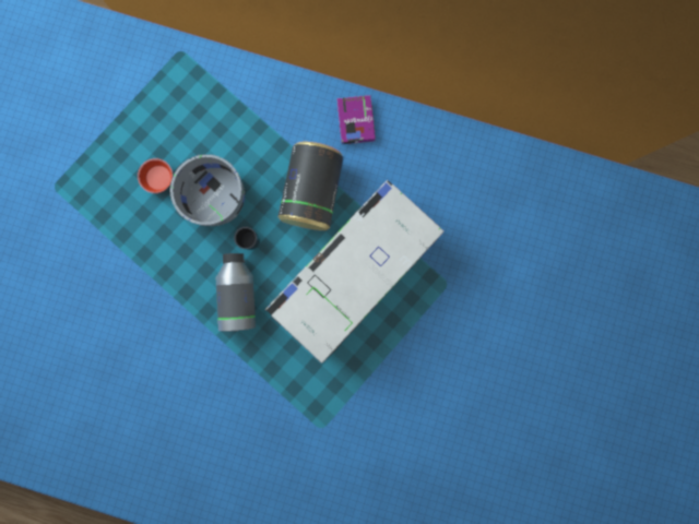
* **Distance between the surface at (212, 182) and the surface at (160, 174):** 3.1 inches
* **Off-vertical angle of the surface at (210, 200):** 90 deg
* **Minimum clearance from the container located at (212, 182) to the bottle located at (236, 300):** 1.7 inches
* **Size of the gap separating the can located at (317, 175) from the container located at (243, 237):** 1.5 inches
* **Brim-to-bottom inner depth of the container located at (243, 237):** 1.3 inches
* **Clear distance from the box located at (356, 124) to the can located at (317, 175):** 1.0 inches
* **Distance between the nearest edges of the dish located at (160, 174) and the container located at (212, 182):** 0.6 inches
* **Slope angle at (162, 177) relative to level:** 1 deg
